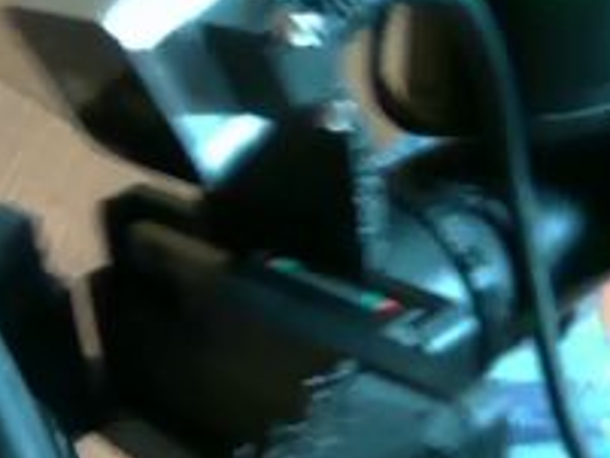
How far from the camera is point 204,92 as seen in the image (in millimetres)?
174

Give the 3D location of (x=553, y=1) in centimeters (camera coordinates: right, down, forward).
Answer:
(5.0, -4.7, 22.6)

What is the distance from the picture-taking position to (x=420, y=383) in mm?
165

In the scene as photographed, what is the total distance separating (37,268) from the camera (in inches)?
8.93

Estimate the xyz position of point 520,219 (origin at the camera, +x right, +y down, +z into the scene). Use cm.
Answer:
(4.7, -0.1, 23.8)

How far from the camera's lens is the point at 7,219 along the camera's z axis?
22.8cm

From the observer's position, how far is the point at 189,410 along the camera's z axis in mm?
223

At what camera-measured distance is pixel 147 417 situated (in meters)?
0.236

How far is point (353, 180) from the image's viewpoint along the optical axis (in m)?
0.191

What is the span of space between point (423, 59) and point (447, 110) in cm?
1.3

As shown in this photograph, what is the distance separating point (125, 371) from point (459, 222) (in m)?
0.085

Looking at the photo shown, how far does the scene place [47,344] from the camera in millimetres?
232

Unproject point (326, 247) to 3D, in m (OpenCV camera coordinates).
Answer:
(0.003, 0.004, 0.202)

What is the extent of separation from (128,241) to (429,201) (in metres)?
0.069

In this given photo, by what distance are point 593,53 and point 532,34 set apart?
0.015 meters

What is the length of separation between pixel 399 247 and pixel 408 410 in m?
0.068

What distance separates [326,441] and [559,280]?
4.47 inches

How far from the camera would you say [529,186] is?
0.242 meters
